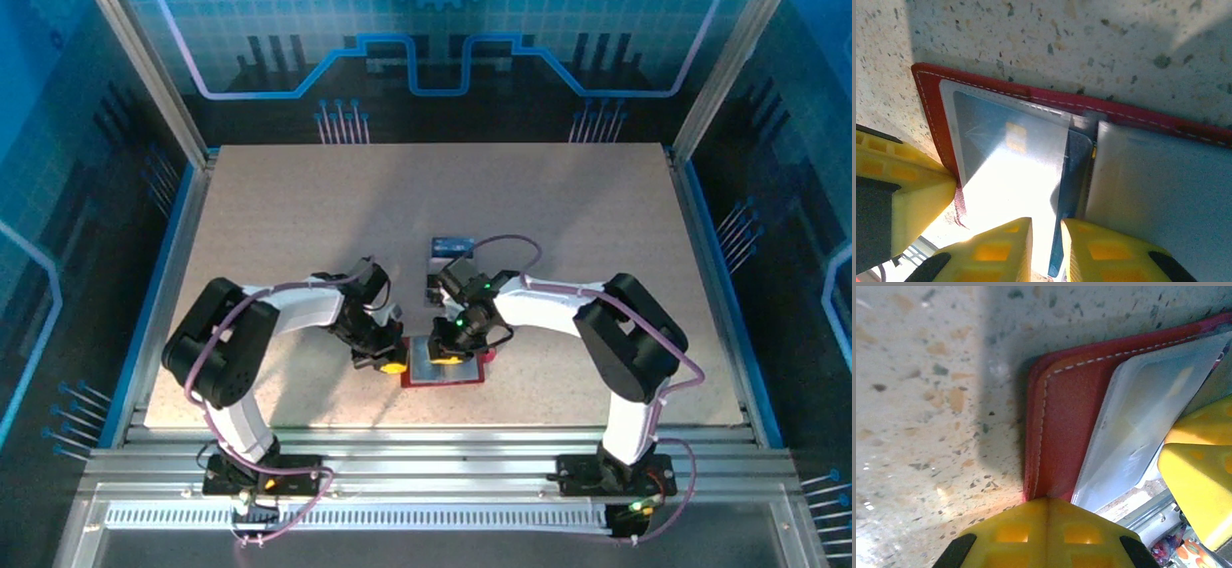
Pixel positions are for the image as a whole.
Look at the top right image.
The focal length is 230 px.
What translation of the gripper, in its own frame, lands the fingertips on the narrow blue card seen at (x=1073, y=176)? Measure in centimetres.
Answer: 0.8 centimetres to the right, then 2.7 centimetres up, then 0.2 centimetres back
Test item: indicate whether the grey sleeve seen at (x=1161, y=183) is located left or right of the gripper.
Answer: Right
remaining fingertip advance to the pale card seen at (x=1003, y=159)? Measure in centimetres.
Answer: Approx. 1.2 centimetres
What distance is the open red wallet seen at (x=1049, y=103) from the robot's fingertips? Measure in centimetres.
Answer: Approx. 5.2 centimetres
